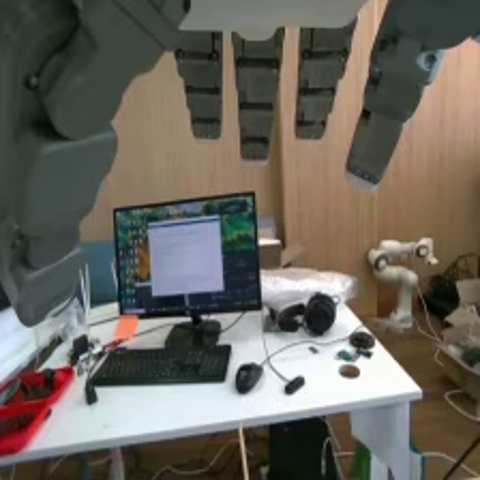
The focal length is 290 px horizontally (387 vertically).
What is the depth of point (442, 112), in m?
2.67
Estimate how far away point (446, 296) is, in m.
2.76
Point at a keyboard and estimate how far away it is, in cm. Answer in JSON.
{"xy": [161, 365], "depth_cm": 95.4}
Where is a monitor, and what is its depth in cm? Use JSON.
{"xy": [187, 258], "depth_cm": 108.6}
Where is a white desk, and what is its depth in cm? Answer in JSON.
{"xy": [279, 401], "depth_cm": 77.7}
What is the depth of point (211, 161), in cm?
270.8
